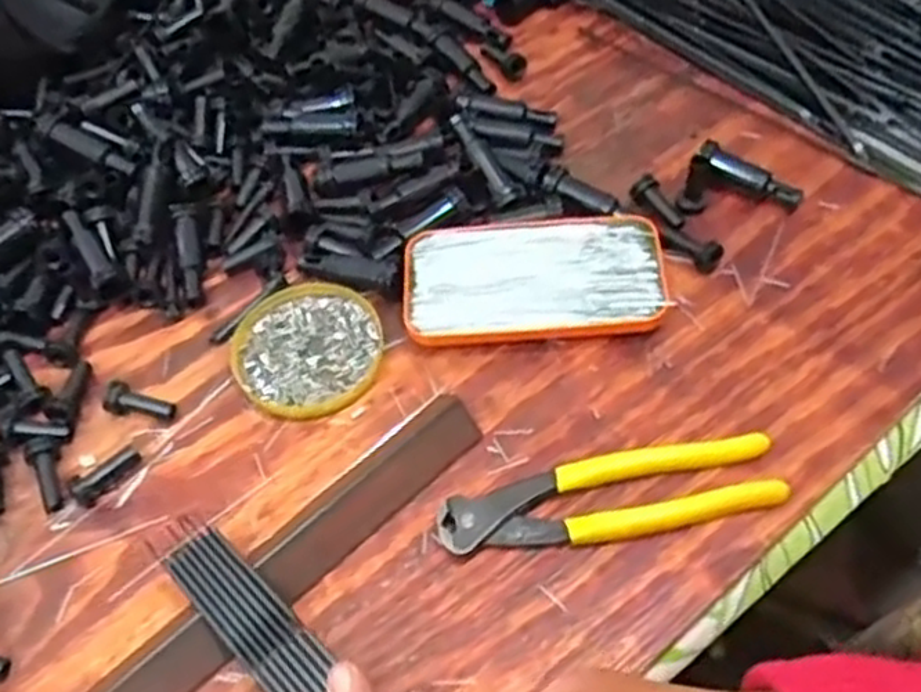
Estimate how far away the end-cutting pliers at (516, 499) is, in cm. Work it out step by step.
Edge pixels: (444, 549), (785, 481)
Actual size across the view: about 16.9 cm
Apparent size = sqrt((785 - 444)^2 + (549 - 481)^2) = 348 px
Focal length: about 930 px
Depth = focal length * actual size / apparent size = 930 * 16.9 / 348 = 45.2 cm
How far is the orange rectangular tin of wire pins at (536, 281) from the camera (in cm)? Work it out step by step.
Edge pixels: (402, 289), (664, 270)
Actual size across the view: about 14.9 cm
Apparent size = sqrt((664 - 402)^2 + (289 - 270)^2) = 263 px
Depth = focal length * actual size / apparent size = 930 * 14.9 / 263 = 52.7 cm
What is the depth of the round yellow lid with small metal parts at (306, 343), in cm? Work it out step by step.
Edge pixels: (229, 351), (384, 351)
Actual size across the view: about 8.7 cm
Apparent size = 384 - 229 = 155 px
Depth = focal length * actual size / apparent size = 930 * 8.7 / 155 = 52.2 cm
